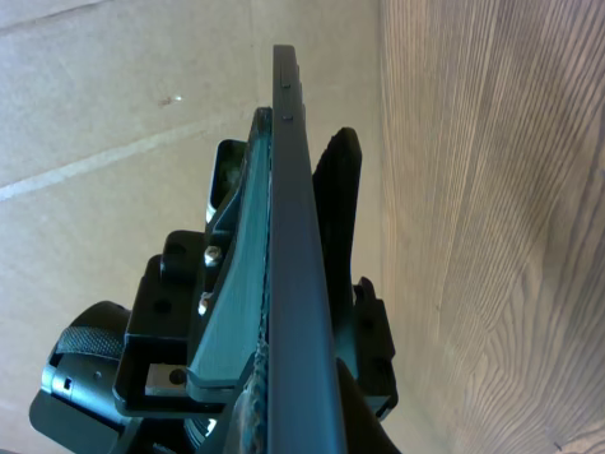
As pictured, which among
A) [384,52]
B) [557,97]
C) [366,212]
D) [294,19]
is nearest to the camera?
[557,97]

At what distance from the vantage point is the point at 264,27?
393mm

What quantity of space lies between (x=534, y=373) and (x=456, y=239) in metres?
0.158

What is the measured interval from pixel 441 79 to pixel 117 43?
286mm

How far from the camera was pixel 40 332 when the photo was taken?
23.10 inches

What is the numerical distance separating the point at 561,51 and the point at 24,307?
0.635m

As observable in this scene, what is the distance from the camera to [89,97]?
389mm

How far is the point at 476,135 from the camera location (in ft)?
1.142

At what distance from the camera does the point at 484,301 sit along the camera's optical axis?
1.486ft

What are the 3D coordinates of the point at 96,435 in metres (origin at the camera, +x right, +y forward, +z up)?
(-0.101, 0.206, -0.103)

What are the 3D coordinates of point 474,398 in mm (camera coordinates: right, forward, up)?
(256, 603, -255)

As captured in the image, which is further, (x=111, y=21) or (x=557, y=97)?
(x=111, y=21)

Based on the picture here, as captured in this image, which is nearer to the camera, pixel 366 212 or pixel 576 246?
pixel 576 246

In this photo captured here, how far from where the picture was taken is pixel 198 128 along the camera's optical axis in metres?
0.447

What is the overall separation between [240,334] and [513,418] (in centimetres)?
51.7

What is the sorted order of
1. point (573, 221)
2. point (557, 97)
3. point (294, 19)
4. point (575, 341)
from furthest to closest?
point (294, 19)
point (575, 341)
point (573, 221)
point (557, 97)

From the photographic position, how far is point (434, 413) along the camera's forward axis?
0.843 m

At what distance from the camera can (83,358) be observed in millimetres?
208

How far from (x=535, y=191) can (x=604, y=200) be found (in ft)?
0.187

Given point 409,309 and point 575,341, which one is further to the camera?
point 409,309

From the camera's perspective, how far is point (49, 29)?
1.115ft

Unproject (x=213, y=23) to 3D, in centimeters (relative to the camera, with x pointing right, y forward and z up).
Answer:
(-8.1, 37.6, 18.5)

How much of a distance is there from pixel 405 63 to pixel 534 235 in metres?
0.207
